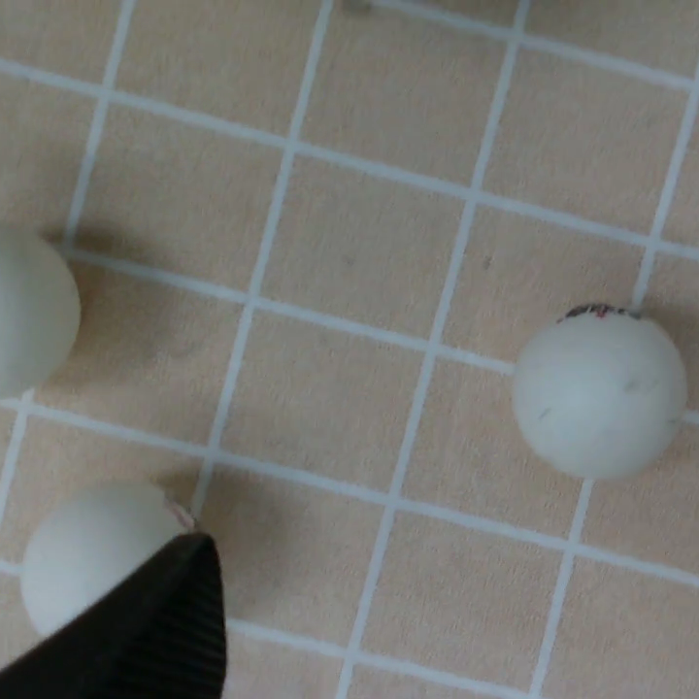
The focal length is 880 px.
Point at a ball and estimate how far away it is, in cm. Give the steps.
Pixel: (599, 391)
Edge pixels: (515, 368), (681, 417)
Apparent size = sqrt((681 - 515)**2 + (417 - 368)**2) = 173 px
True size ~ 3.8 cm
Distance from the camera = focal length * true size / apparent size = 880 * 3.8 / 173 = 19.3 cm
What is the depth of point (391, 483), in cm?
22.7
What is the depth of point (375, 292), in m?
0.23
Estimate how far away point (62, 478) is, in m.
0.23
